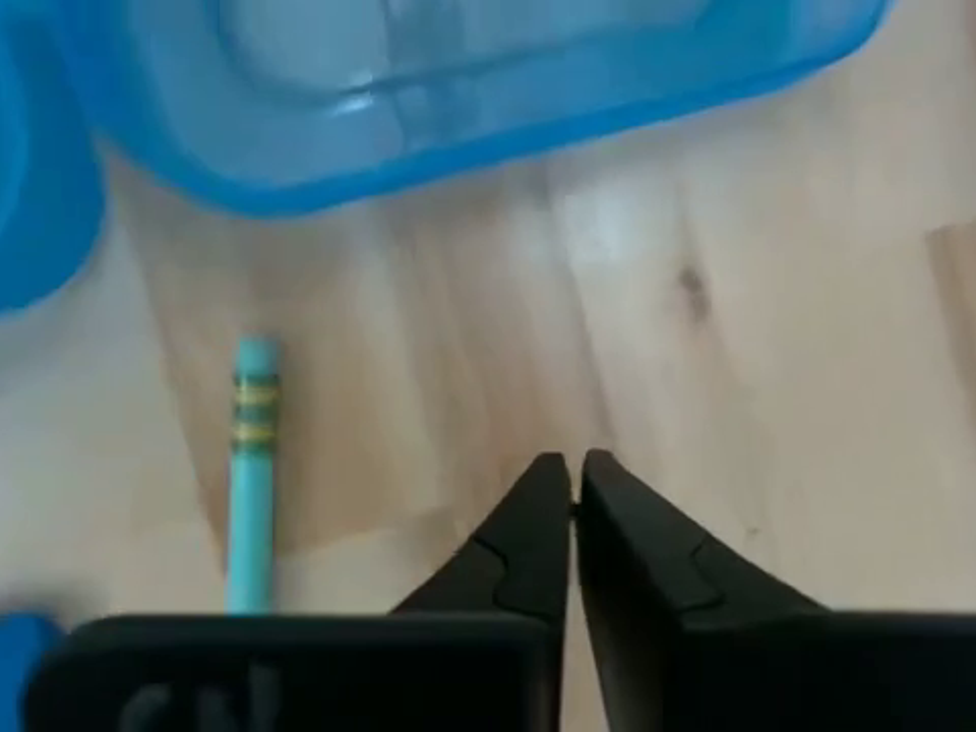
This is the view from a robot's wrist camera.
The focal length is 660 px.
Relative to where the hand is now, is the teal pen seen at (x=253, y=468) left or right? left
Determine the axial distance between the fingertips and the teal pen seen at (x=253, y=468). approximately 8 millimeters
